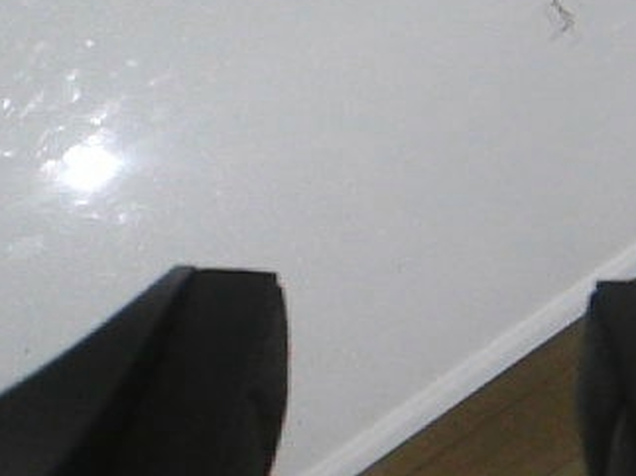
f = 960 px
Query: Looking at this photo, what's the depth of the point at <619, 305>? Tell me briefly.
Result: Somewhere near 0.105 meters.
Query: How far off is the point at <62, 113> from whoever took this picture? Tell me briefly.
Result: 0.389 meters, roughly.
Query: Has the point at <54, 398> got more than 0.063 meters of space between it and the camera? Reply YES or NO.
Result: YES.
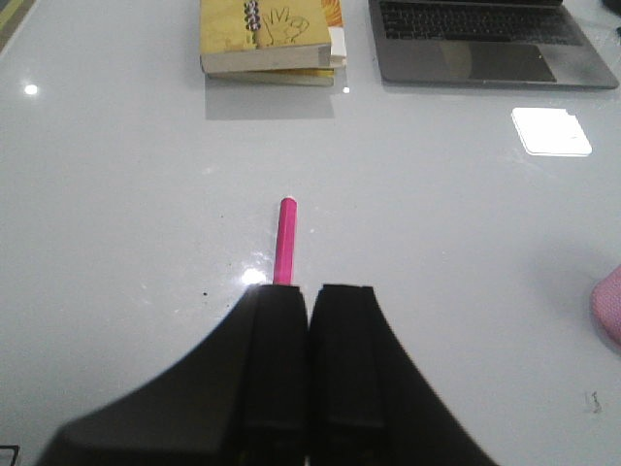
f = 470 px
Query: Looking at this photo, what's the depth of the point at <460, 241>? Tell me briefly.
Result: Somewhere near 0.444 meters.
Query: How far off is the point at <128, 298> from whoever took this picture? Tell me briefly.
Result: 0.390 meters, roughly.
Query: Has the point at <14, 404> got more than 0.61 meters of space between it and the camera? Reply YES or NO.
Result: NO.
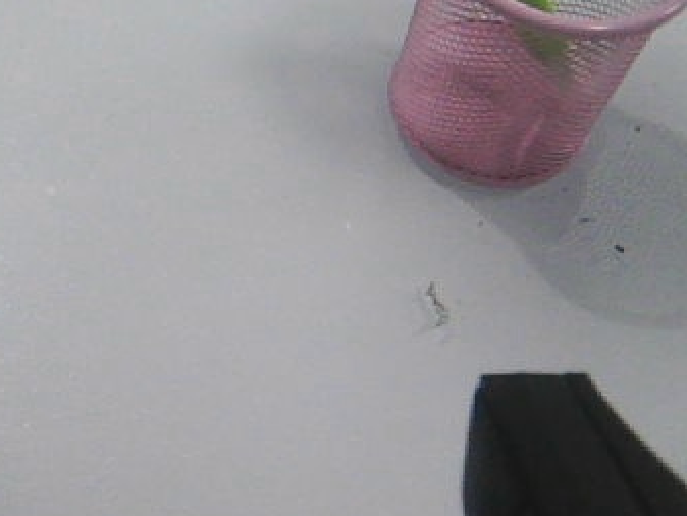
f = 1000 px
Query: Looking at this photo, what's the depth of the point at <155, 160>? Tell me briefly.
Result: Somewhere near 0.382 meters.
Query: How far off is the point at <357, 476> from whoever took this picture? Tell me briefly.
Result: 0.337 meters, roughly.
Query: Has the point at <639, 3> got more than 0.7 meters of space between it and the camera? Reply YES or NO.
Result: NO.
